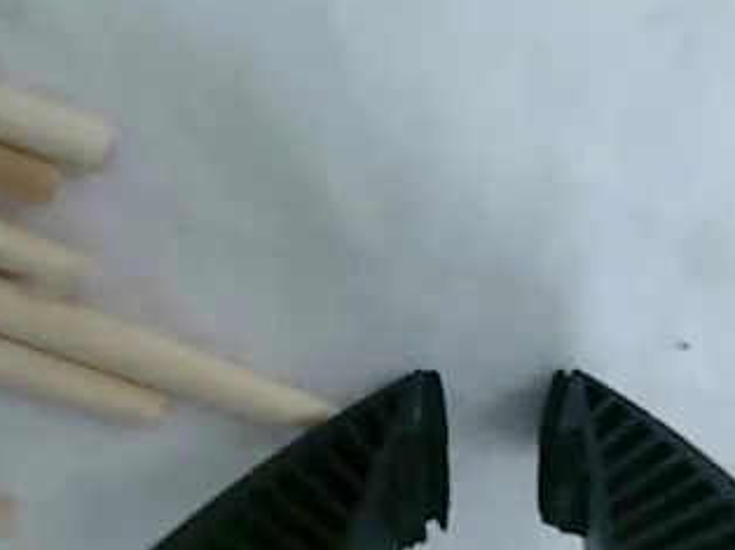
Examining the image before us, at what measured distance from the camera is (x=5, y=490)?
0.146 metres

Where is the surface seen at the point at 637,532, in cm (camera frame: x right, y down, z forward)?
(2.5, 2.4, 9.8)

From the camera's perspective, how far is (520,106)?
13.9 centimetres

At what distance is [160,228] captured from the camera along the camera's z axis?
0.457 feet

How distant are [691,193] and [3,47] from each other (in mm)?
90

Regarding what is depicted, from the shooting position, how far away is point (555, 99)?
0.456 feet

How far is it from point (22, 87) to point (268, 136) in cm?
2.9

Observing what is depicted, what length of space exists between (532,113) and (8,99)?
0.064m

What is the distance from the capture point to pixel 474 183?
5.55 inches

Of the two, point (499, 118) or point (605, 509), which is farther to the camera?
point (499, 118)

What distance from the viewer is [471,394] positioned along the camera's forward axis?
15.0cm

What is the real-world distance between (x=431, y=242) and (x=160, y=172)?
0.036 meters

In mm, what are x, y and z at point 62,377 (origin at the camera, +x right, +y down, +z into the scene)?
(-38, 13, 139)

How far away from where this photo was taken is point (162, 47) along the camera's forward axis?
133 mm

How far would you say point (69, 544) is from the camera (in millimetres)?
149

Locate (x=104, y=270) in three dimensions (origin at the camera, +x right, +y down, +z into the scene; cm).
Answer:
(-3.3, -0.1, 14.0)

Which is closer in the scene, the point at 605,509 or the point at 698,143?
the point at 605,509

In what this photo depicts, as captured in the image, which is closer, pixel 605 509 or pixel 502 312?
pixel 605 509

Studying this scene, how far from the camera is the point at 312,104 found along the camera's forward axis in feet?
0.446

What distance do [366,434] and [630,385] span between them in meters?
0.046
